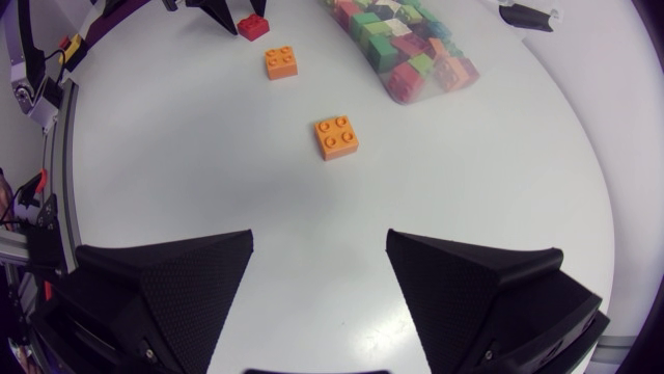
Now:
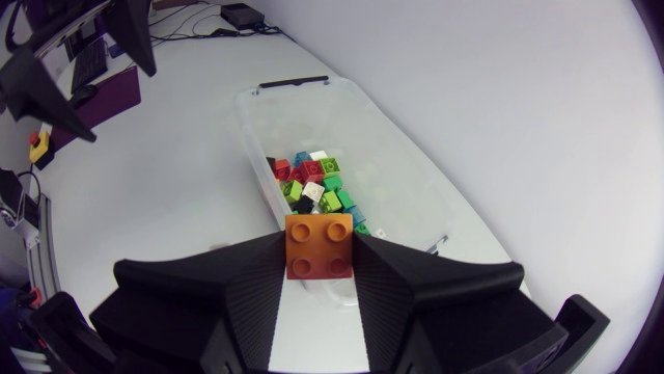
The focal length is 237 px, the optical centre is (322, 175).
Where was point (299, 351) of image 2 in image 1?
[384, 185]
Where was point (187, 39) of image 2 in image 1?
out of view
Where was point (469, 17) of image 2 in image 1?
out of view
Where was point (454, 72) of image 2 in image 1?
out of view
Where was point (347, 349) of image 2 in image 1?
[450, 190]
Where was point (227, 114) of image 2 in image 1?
out of view
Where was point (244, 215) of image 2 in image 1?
[307, 26]
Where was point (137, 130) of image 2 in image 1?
out of view
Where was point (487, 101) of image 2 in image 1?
out of view
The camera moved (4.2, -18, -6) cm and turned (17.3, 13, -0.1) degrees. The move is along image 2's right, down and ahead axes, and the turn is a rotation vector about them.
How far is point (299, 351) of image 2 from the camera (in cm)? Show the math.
Match in image 1: (384, 185)
Lens distortion: too large to triangulate
Depth by eye ≈ 27.0 cm
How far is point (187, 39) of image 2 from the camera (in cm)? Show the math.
Match in image 1: out of view, so can't triangulate
Depth by eye ≈ 67.0 cm
